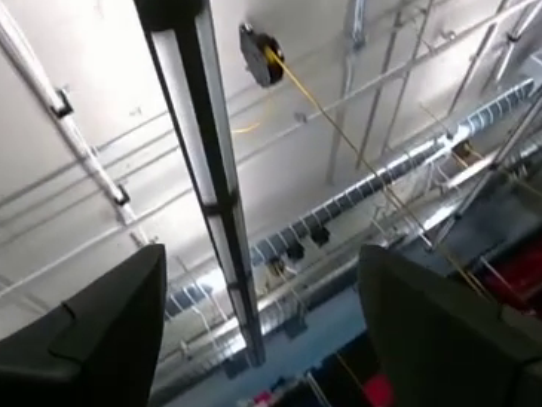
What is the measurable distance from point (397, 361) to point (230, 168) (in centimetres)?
199.8

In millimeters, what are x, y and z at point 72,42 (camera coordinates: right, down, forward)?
(-911, -738, 2076)

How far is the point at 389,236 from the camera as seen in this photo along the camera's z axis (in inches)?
215.17

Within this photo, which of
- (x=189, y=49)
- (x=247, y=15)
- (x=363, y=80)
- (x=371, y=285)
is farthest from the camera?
(x=363, y=80)

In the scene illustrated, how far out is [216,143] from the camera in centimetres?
184.6

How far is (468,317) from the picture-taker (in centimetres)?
7.5

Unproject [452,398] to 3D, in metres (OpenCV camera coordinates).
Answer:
(0.026, 0.029, 0.076)

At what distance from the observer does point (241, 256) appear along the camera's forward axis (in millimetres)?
2876

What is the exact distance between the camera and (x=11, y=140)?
7.511ft

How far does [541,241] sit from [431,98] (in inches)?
66.29

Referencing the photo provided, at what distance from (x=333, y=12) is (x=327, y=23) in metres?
0.071

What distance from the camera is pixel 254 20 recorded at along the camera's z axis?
2.603 meters

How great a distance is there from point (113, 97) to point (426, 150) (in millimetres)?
3098

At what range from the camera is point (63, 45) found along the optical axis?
205.8 centimetres

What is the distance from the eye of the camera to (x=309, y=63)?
3.163m

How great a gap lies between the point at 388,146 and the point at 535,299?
182.1cm

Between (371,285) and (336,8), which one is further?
(336,8)

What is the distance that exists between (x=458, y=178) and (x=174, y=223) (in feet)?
10.064

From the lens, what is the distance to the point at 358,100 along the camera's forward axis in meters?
3.760

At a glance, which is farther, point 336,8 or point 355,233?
point 355,233

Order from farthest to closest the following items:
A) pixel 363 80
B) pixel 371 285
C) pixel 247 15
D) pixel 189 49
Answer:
1. pixel 363 80
2. pixel 247 15
3. pixel 189 49
4. pixel 371 285

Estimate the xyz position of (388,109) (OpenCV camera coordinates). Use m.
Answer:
(0.970, -0.796, 4.146)

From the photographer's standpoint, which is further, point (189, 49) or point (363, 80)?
point (363, 80)
